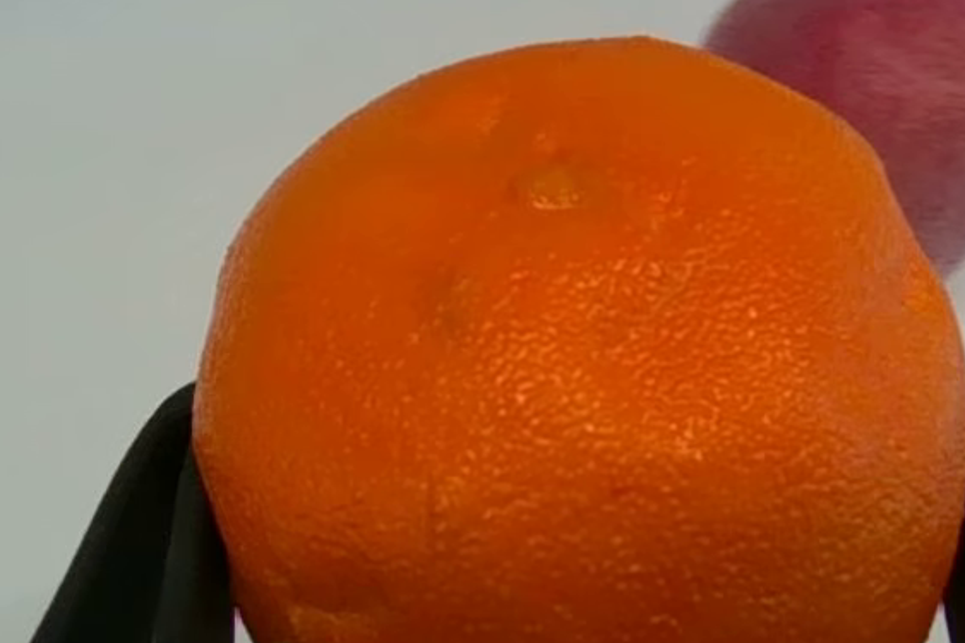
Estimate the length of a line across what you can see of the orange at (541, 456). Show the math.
Actual size ~ 6.4 cm
Edge pixels: (225, 548), (958, 336)
Apparent size = sqrt((958 - 225)**2 + (548 - 336)**2) = 763 px
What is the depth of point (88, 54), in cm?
28.6
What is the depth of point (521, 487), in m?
0.078
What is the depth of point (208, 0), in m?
0.286
